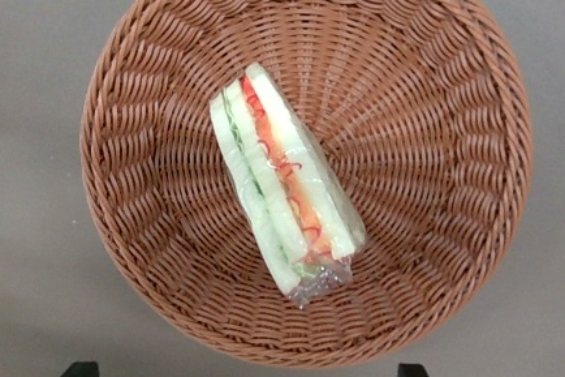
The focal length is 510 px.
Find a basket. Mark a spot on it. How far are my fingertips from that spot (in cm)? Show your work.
Where the fingertips would meet: pixel (252, 371), depth ≈ 16.3 cm
Basket: pixel (441, 46), depth ≈ 32.3 cm
Forward = object depth - fingertip depth = 32.3 - 16.3 = 16.0 cm
Right of the fingertips ≈ 11.0 cm
Down from the fingertips ≈ -15.7 cm
Distance = √(forward² + right² + down²) = √(16.0² + 11.0² + (-15.7)²) = 25.0 cm
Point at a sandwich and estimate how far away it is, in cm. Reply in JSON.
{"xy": [284, 179], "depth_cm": 28.3}
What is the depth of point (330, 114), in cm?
35.2
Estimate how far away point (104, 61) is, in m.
0.313
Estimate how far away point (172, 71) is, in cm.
35.2
